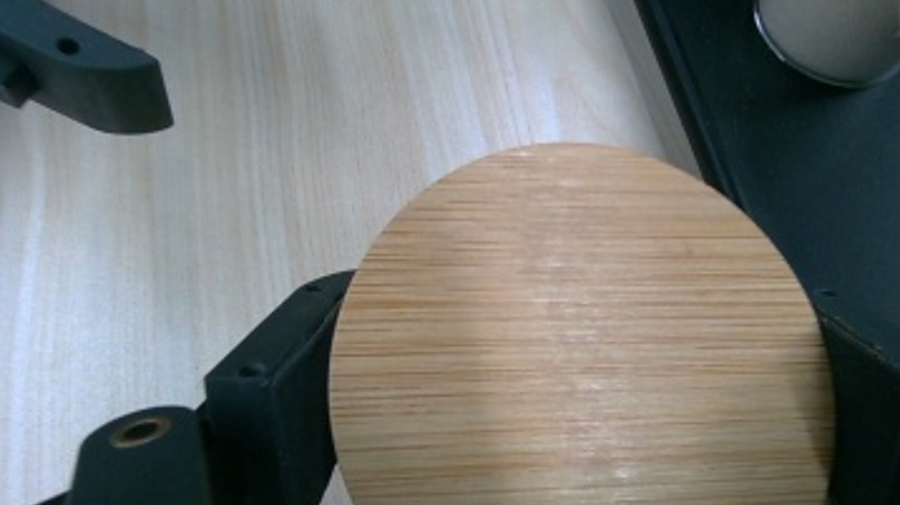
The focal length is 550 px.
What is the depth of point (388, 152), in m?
0.229
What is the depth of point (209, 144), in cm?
22.3
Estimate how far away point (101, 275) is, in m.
0.199
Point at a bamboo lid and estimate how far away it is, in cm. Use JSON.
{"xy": [581, 352], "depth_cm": 7.4}
